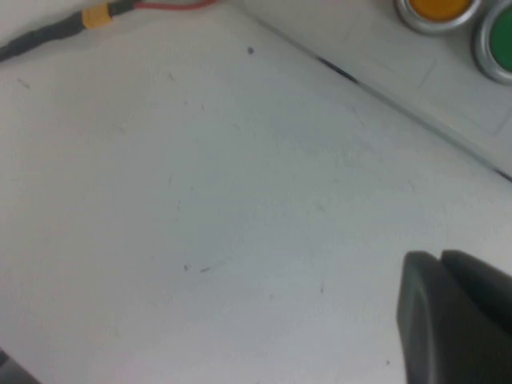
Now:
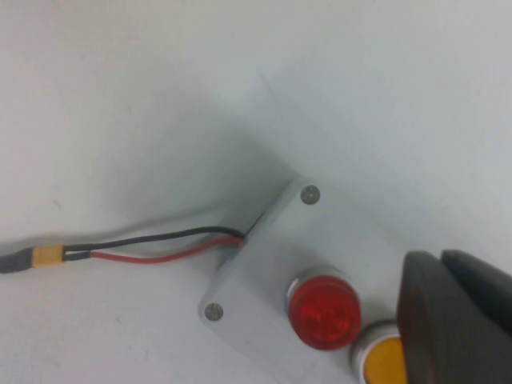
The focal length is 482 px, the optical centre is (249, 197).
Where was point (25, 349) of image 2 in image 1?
[91, 114]
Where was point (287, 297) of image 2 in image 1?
out of view
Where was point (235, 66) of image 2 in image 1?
out of view
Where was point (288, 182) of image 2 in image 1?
out of view
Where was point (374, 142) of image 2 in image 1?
out of view
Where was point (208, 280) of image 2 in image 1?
[251, 17]
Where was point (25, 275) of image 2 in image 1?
[79, 42]
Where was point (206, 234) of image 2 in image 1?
out of view
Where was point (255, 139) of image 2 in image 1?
out of view
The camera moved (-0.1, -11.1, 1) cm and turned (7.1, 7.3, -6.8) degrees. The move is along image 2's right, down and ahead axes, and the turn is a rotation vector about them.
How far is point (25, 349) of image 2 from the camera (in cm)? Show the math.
Match in image 1: (91, 114)
Lens distortion: small
Without the rotation = (91, 114) rotated by (-7.1, -7.3, 6.8) degrees = (31, 149)
Shift in y = 149 - 349 = -200 px
Pixels from centre = 149 - 197 = -48 px
Depth = (focal length × move down - pixels from centre × move ahead) / shift = (482 × (-11.1) - (-48) × 1) / (-200) = (-5350.2 - (-48)) / (-200) = -5302.2 / (-200) = 26.5 cm
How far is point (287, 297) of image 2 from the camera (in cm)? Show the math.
Match in image 1: out of view, so can't triangulate
Depth by eye ≈ 18.4 cm
